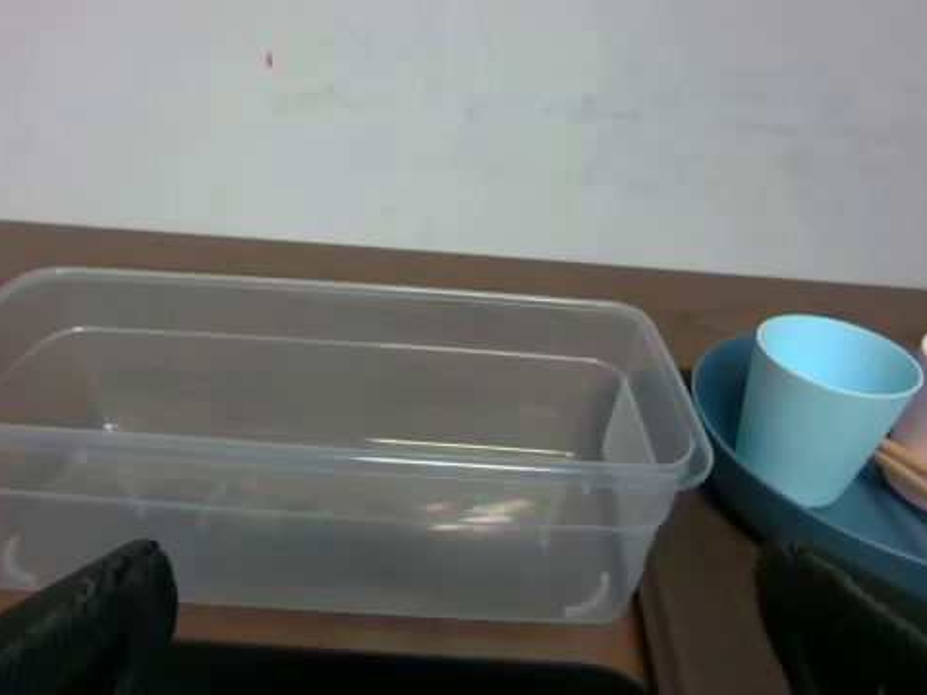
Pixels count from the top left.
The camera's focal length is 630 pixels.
What is the fingertip distance to the blue cup at (825, 394) (m)? Leave out the unit. 0.252
